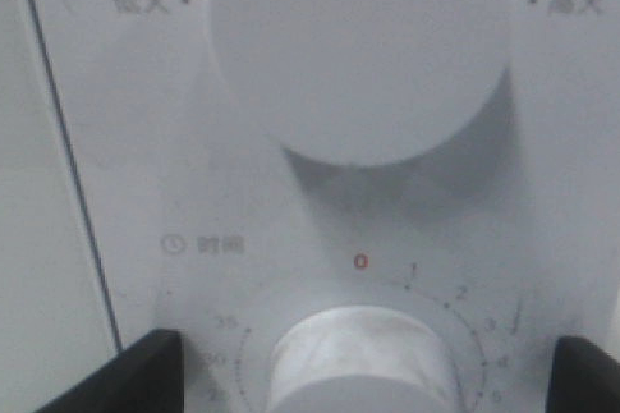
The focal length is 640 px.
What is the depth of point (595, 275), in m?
0.114
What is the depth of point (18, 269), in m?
0.114
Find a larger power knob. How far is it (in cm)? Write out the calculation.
Pixel: (358, 38)
Endpoints: (212, 47), (505, 47)
Size in the image = 505 - 212 = 293 px
Actual size ≈ 3.5 cm
Distance from the camera = focal length × actual size / size in the image = 640 × 3.5 / 293 = 7.6 cm
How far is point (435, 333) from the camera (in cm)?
12.0
